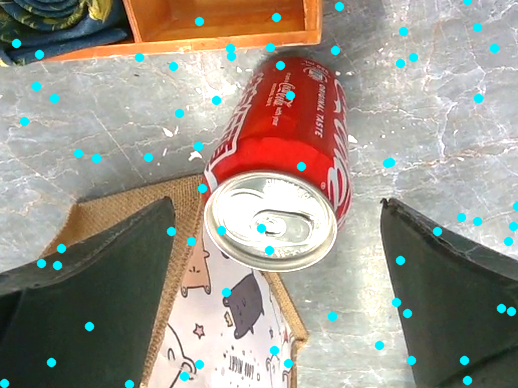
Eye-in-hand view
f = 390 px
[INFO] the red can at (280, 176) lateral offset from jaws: right: 0.002 m
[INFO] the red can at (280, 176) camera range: 0.145 m
